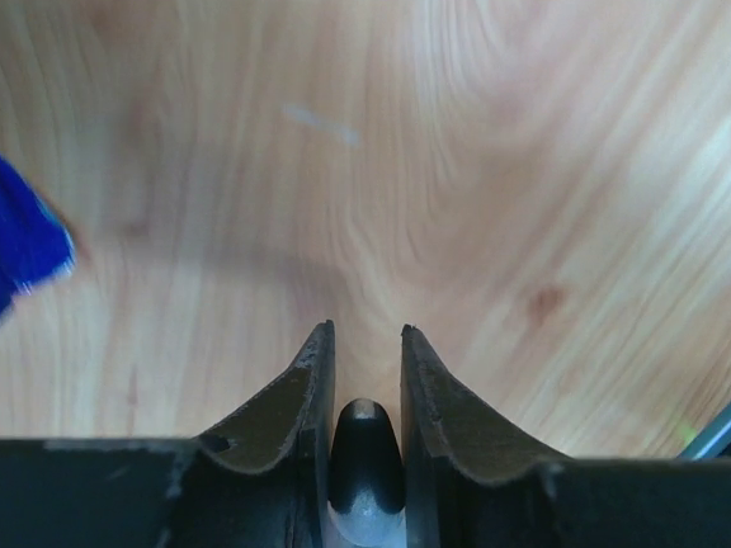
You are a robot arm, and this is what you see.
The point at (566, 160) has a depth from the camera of 0.17 m.
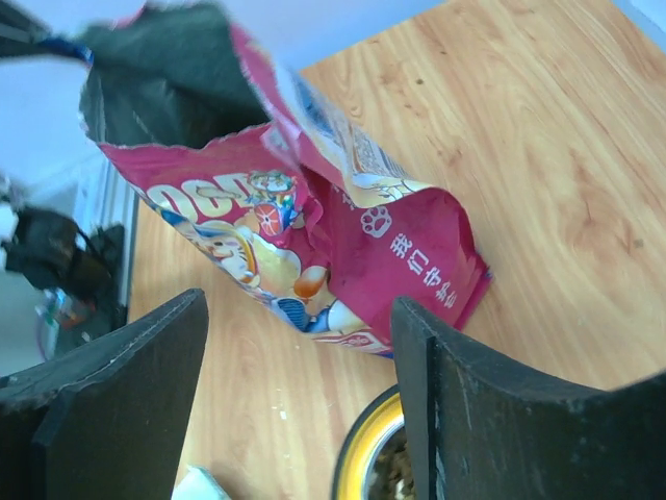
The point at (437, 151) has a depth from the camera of 0.54 m.
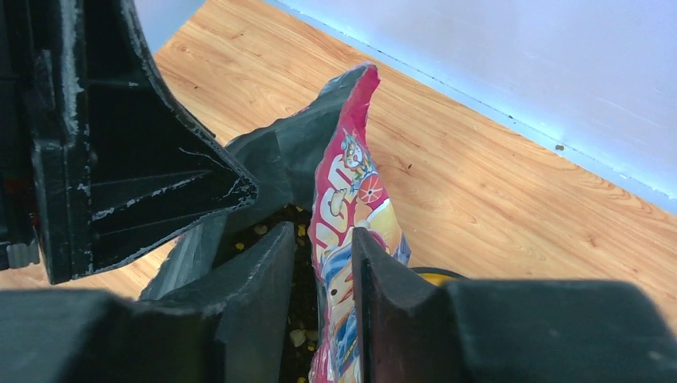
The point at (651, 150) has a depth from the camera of 0.42 m.
